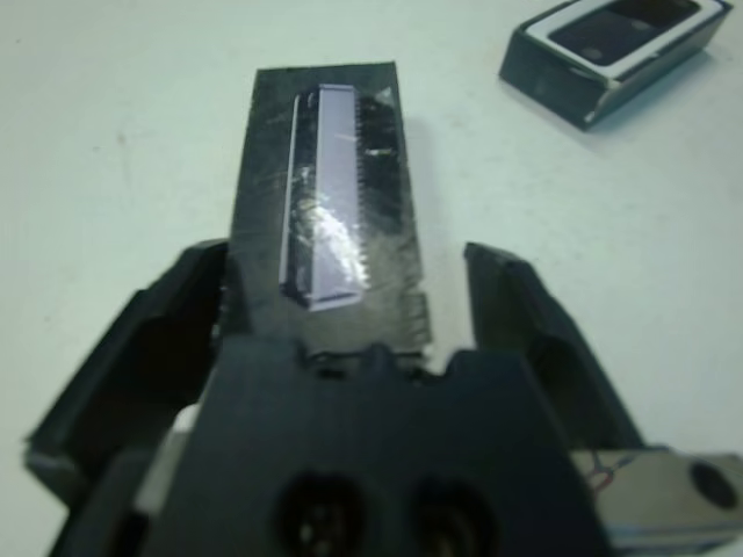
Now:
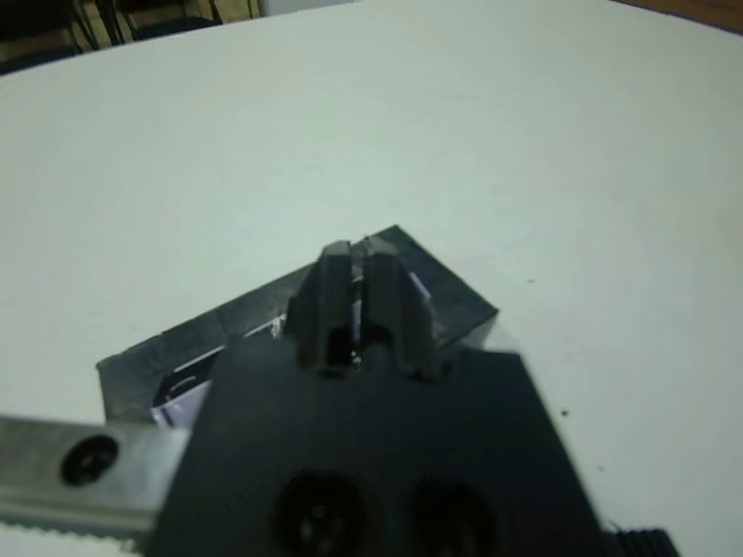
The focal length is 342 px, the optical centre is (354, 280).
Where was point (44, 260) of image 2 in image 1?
[320, 17]
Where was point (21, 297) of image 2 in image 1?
[324, 41]
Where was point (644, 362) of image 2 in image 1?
out of view
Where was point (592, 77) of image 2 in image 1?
out of view
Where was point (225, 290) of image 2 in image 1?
[497, 27]
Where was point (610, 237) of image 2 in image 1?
out of view
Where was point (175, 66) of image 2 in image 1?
out of view
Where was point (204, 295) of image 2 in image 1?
[482, 31]
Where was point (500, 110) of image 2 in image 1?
out of view
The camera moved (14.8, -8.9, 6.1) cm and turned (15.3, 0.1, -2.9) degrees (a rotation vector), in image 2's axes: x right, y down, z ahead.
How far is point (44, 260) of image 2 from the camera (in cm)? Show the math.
In image 1: (320, 17)
Lens distortion: small
Corrected for the turn = (320, 17) rotated by (-15.3, -0.1, 2.9) degrees = (334, 139)
Shift in x = 334 - 44 = 290 px
Pixels from centre = 334 - 354 = -20 px
Depth = (focal length · move right - pixels from centre · move ahead) / shift = (342 · 14.8 - (-20) · 6.1) / 290 = (5061.6 - (-122)) / 290 = 5183.6 / 290 = 17.9 cm
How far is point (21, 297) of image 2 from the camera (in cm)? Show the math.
In image 1: (324, 41)
Lens distortion: small
Corrected for the turn = (324, 41) rotated by (-15.3, -0.1, 2.9) degrees = (336, 157)
Shift in x = 336 - 21 = 315 px
Pixels from centre = 336 - 354 = -18 px
Depth = (focal length · move right - pixels from centre · move ahead) / shift = (342 · 14.8 - (-18) · 6.1) / 315 = (5061.6 - (-109.8)) / 315 = 5171.4 / 315 = 16.4 cm
